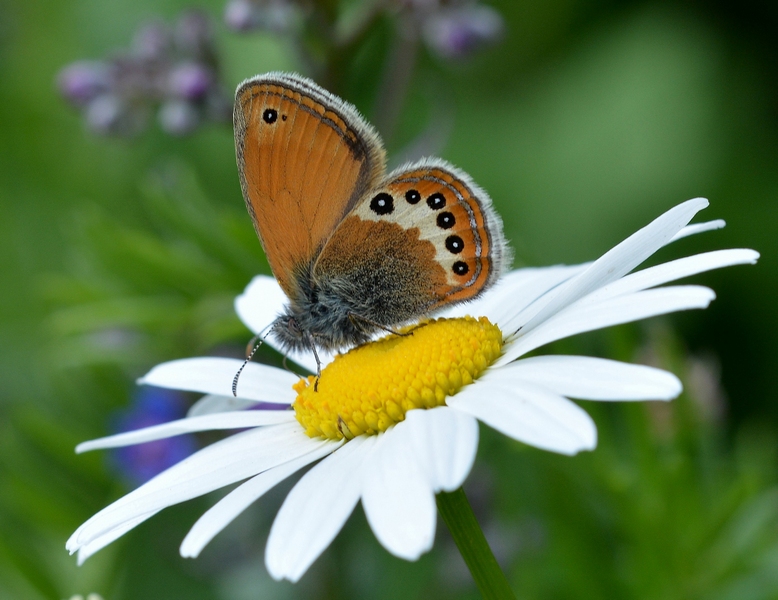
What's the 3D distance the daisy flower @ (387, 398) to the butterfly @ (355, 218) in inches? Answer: Approximately 0.8 inches.
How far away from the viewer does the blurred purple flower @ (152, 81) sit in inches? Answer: Approximately 5.9 inches.
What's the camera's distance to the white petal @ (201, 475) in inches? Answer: Approximately 4.0 inches.
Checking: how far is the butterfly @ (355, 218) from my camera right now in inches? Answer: Approximately 4.6 inches.
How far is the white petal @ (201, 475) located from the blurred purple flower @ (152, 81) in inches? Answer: Approximately 2.4 inches.
